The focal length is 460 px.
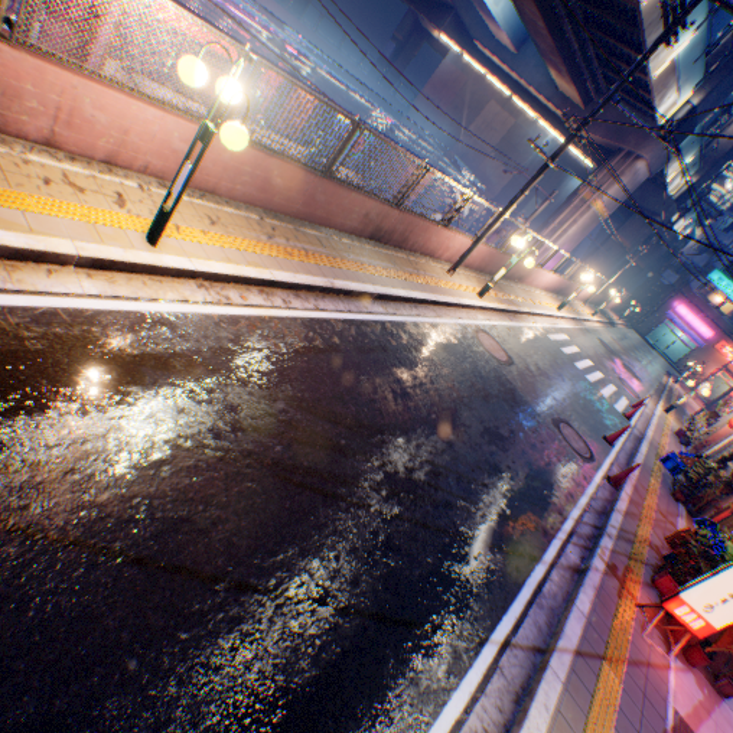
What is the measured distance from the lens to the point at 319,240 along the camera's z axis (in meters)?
9.51

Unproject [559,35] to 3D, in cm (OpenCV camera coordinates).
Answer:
(788, -1351, 1796)

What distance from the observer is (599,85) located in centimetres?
2197

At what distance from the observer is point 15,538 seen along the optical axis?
10.7 feet

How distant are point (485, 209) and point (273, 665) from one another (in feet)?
128

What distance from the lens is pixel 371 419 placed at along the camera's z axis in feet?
21.9

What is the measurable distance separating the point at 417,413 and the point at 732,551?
225 inches

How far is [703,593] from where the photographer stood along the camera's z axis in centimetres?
639

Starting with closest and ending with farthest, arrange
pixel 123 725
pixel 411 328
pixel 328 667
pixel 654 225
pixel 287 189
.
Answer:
pixel 123 725
pixel 328 667
pixel 287 189
pixel 411 328
pixel 654 225

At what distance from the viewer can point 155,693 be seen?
3.12 meters

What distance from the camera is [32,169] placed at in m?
5.56

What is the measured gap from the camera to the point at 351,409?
258 inches

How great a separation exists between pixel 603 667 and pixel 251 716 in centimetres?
462

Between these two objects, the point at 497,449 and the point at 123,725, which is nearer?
the point at 123,725

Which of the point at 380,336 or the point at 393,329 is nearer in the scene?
the point at 380,336

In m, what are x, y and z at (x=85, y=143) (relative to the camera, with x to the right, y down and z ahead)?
(-3.57, -2.87, 6.15)

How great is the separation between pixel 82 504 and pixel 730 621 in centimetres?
835

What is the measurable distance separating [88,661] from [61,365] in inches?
96.3

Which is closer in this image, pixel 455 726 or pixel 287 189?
pixel 455 726

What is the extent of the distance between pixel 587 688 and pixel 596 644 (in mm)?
821

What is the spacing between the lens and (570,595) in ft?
21.7

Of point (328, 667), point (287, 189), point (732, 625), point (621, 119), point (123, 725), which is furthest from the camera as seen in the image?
point (621, 119)

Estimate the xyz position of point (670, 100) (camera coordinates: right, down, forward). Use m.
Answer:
(14.30, -12.54, 20.40)
